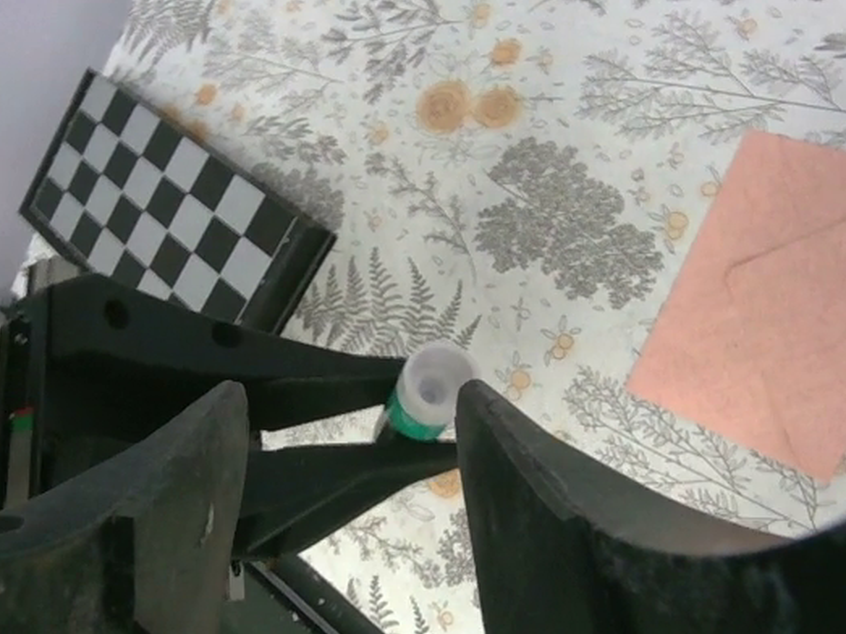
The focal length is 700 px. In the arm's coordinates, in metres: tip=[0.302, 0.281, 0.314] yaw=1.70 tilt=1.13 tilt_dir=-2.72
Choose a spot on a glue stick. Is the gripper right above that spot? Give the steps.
Glue stick: pixel (440, 366)
Spot straight below the gripper: (419, 399)
Offset right in the picture ≈ 0.004 m
Offset up in the picture ≈ 0.009 m
Picture right, in the arm's axes = (cos(yaw), sin(yaw)) = (cos(1.70), sin(1.70)) = (-0.129, 0.992)
Picture up, in the arm's axes = (-sin(yaw), cos(yaw)) = (-0.992, -0.129)
Move = offset right × picture right + offset up × picture up = 0.004 × (-0.129, 0.992) + 0.009 × (-0.992, -0.129) = (-0.009, 0.003) m
Goal = tip + move = (0.302, 0.281) + (-0.009, 0.003) = (0.293, 0.284) m
Distance to move = √((-0.009)² + 0.003²) = 0.009 m
Lined up (within 0.02 m)? 0.009 < 0.02, so yes
